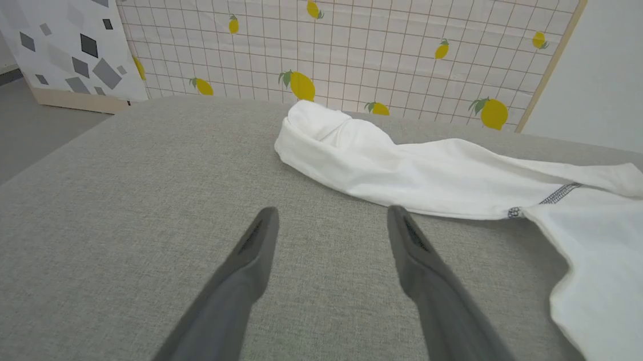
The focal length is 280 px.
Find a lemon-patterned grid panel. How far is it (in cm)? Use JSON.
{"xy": [358, 52], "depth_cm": 79.1}
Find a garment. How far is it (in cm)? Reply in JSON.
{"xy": [427, 171], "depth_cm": 24.2}
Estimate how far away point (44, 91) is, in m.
1.049
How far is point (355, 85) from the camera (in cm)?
85.2
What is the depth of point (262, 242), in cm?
9.1
